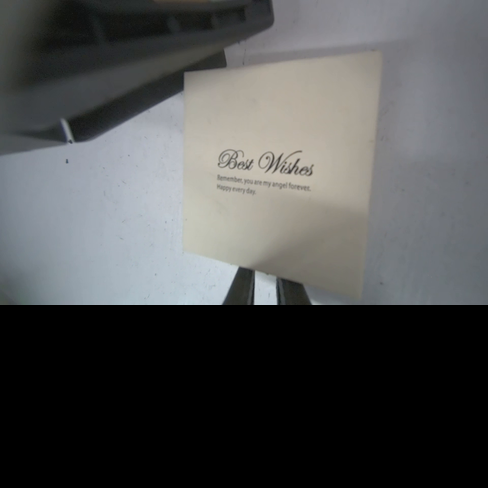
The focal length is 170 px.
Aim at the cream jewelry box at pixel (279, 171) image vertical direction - Up
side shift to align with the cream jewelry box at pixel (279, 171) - Right 0.8 centimetres
